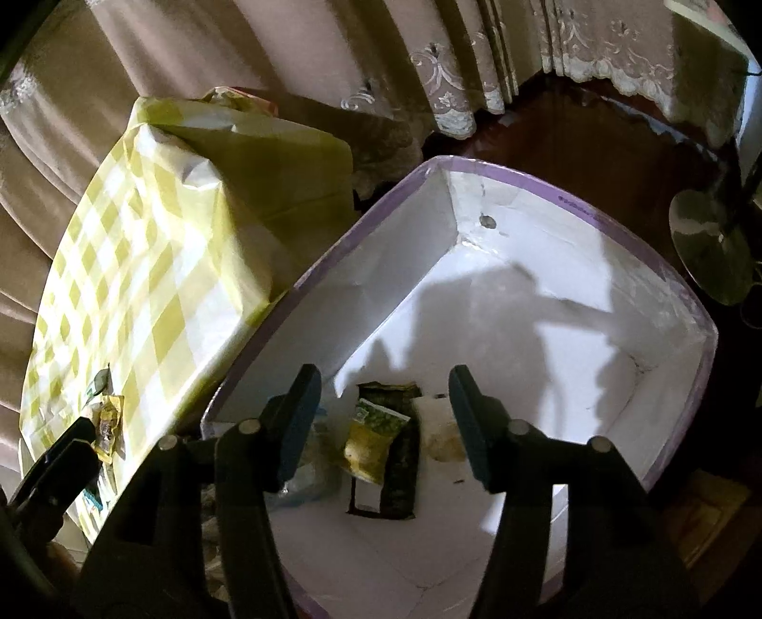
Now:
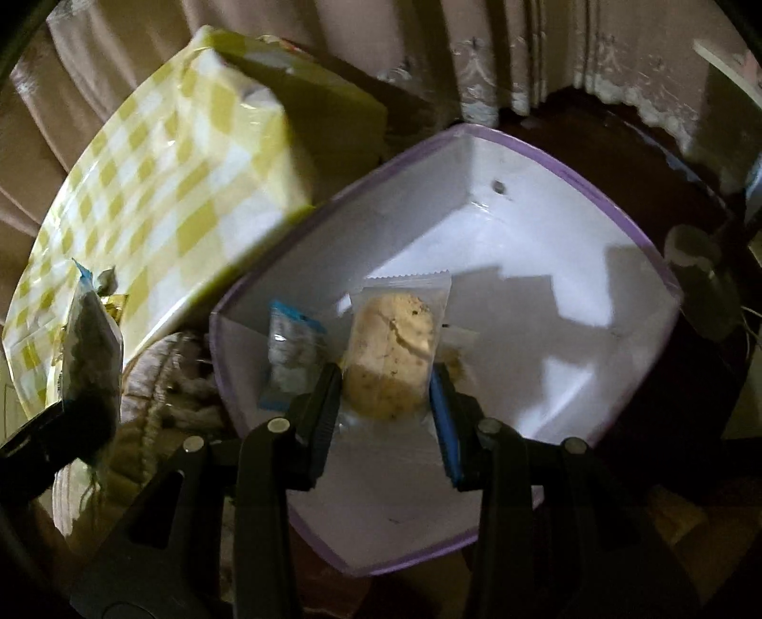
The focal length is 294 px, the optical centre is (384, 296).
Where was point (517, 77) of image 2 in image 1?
[485, 75]
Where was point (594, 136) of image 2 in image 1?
[575, 119]
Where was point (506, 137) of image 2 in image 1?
[484, 166]
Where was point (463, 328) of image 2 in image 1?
hidden
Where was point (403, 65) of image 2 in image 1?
[364, 89]
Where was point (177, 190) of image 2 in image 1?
[149, 278]
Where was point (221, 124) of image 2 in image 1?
[172, 206]
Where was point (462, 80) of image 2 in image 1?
[430, 90]
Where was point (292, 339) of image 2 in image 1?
hidden
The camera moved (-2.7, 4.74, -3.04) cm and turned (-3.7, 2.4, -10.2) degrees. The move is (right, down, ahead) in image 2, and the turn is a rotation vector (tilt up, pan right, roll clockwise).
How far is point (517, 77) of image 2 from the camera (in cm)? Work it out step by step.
In image 1: (485, 75)
Lens distortion: too large to triangulate
Depth by eye ≈ 72.6 cm
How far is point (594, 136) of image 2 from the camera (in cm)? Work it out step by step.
In image 1: (575, 119)
Lens distortion: too large to triangulate
Depth by eye ≈ 93.0 cm
